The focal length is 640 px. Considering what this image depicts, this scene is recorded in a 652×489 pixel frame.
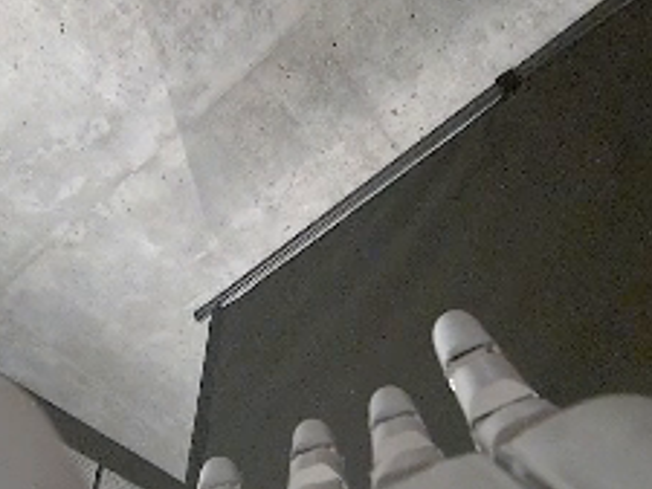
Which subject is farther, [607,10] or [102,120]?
[102,120]

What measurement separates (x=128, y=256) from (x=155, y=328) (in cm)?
18.6

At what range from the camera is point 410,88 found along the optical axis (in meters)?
1.010

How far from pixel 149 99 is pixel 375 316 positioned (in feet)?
1.543

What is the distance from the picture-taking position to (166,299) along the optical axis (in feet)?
4.096

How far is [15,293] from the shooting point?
1.211 metres

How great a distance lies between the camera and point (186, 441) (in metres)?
1.542

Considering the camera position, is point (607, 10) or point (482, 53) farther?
point (482, 53)

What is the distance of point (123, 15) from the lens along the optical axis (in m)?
0.910

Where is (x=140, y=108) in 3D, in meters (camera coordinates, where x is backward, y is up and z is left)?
(-0.996, 0.191, 0.293)

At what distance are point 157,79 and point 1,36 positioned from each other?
9.07 inches

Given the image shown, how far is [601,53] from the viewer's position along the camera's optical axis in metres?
0.841

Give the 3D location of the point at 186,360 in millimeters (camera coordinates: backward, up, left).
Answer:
(-1360, -233, 309)

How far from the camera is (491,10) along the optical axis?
0.950 metres

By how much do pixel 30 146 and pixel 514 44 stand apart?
0.731 m

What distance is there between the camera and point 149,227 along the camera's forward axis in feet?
3.715

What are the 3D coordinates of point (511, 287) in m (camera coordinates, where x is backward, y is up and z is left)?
(-0.696, -0.045, -0.177)

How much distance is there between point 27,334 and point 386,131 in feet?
2.702

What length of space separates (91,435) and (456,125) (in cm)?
109.9

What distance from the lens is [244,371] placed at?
925mm
